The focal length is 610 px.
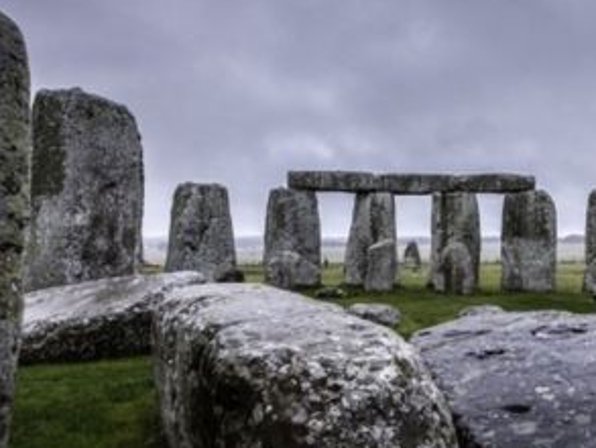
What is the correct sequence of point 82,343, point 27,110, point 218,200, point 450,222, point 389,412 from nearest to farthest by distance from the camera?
point 389,412 → point 27,110 → point 82,343 → point 218,200 → point 450,222

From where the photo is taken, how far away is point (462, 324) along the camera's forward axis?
4.16 meters

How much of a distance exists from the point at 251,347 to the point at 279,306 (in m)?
0.71

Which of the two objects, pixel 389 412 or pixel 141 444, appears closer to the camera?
pixel 389 412

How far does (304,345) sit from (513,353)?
5.24 feet

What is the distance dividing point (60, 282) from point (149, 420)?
3.85m

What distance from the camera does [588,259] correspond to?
13255 mm

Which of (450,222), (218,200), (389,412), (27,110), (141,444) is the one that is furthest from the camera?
(450,222)

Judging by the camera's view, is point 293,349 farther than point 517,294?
No

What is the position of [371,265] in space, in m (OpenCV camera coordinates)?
(1.75, 0.95, 14.08)

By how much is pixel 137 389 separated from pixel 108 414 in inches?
17.4

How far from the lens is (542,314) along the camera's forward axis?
411 cm

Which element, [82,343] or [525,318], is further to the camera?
[82,343]

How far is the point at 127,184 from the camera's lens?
25.6 feet

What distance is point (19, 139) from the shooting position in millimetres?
2250

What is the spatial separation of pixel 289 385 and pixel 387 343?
407mm

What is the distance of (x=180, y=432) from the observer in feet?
8.41

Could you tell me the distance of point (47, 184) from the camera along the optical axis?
24.5ft

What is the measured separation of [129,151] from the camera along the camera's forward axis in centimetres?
781

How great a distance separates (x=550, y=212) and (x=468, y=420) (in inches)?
512

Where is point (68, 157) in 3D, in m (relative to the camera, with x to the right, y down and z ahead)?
(-2.42, -0.75, 7.54)

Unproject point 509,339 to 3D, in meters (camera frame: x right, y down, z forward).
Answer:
(1.25, 0.68, 3.46)

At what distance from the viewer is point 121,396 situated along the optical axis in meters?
4.41
